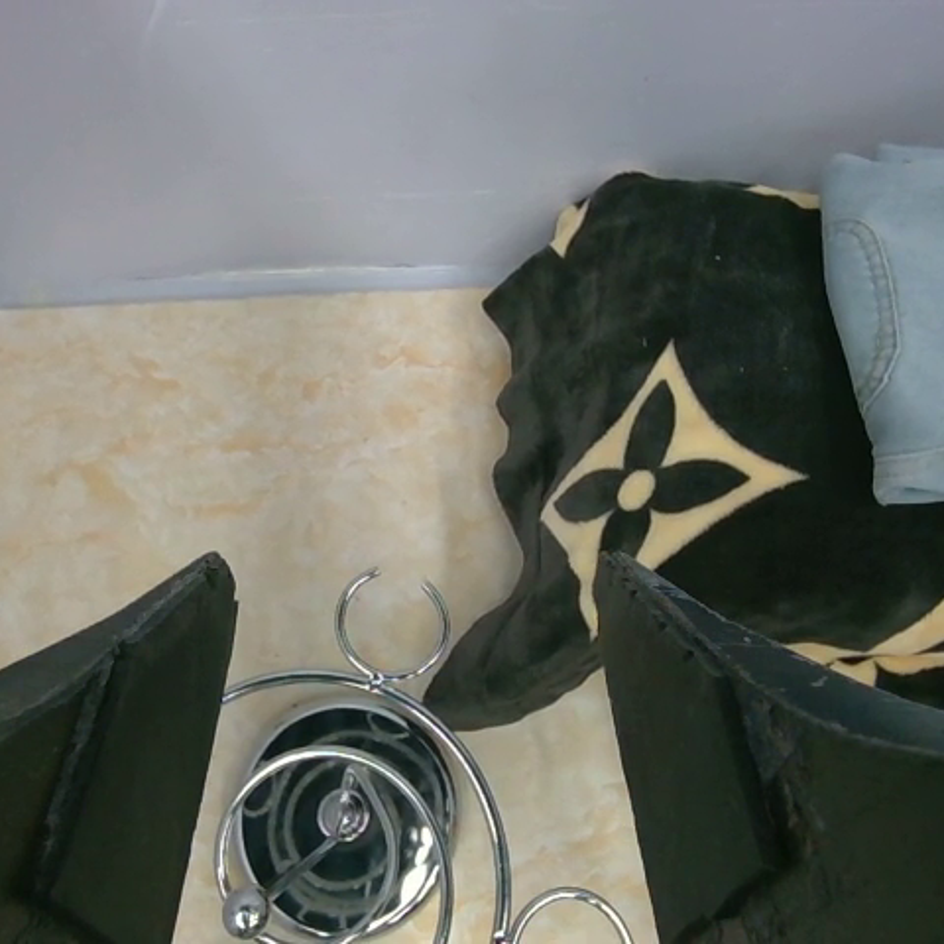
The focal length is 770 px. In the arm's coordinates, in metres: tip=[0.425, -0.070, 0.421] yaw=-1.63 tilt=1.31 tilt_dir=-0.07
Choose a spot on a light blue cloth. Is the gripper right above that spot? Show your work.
Light blue cloth: at (927, 227)
Spot straight below the gripper: (406, 752)
Offset right in the picture ≈ 0.276 m
Offset up in the picture ≈ 0.248 m
Picture right, in the arm's axes = (cos(yaw), sin(yaw)) = (cos(-1.63), sin(-1.63)) = (-0.059, -0.998)
Picture up, in the arm's axes = (-sin(yaw), cos(yaw)) = (0.998, -0.059)
Move = offset right * picture right + offset up * picture up = 0.276 * (-0.059, -0.998) + 0.248 * (0.998, -0.059) = (0.231, -0.290) m
New position = tip + move = (0.425, -0.070) + (0.231, -0.290) = (0.656, -0.360) m
Distance to move = sqrt(0.231^2 + (-0.290)^2) = 0.371 m
Lined up (within 0.02 m)? 0.371 >= 0.02, so no
